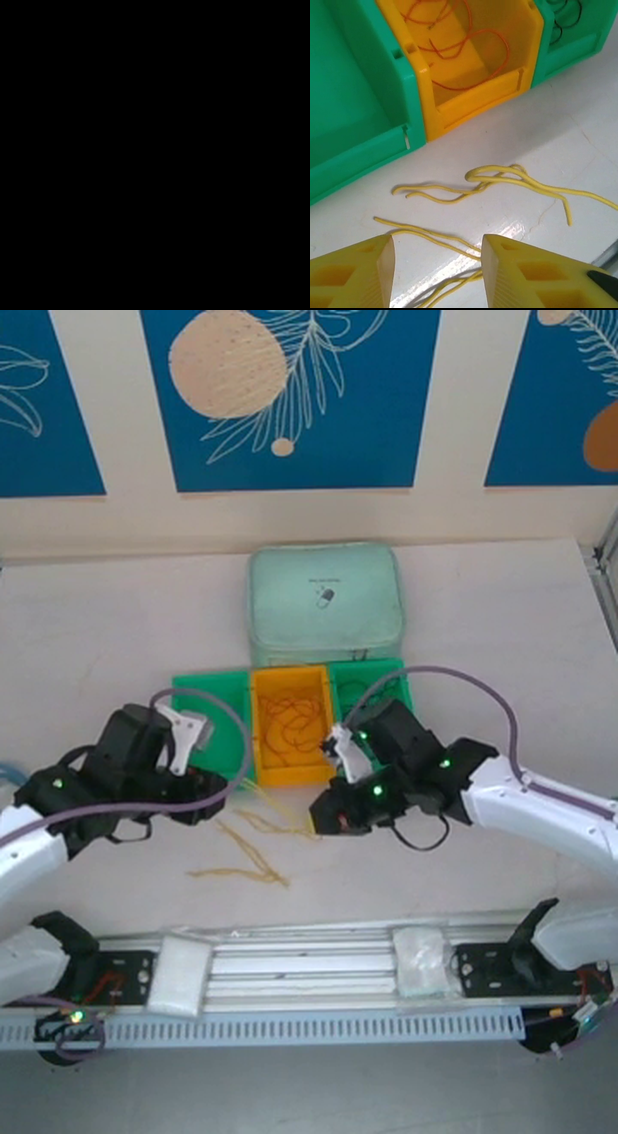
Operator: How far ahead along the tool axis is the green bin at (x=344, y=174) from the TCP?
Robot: ~0.082m
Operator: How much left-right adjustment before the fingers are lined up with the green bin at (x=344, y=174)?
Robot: left: 0.064m
